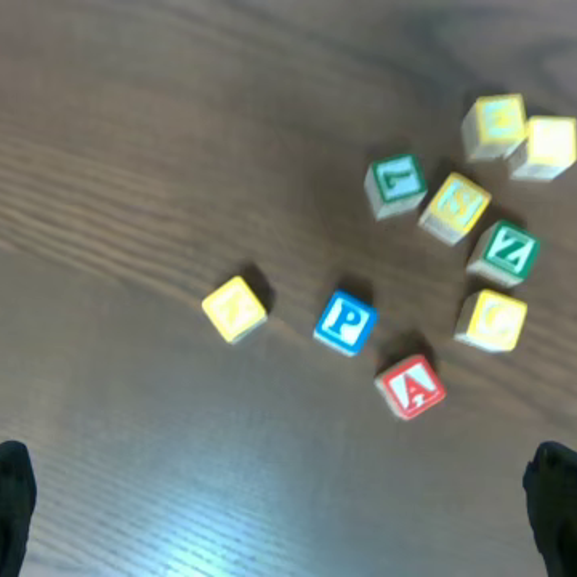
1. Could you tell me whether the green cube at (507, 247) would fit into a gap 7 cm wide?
yep
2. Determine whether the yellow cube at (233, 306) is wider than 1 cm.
yep
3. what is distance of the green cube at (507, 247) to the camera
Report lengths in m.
0.326 m
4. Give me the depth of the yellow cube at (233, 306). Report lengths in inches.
12.9 in
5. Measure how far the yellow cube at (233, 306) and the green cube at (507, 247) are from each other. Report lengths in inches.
6.9 in
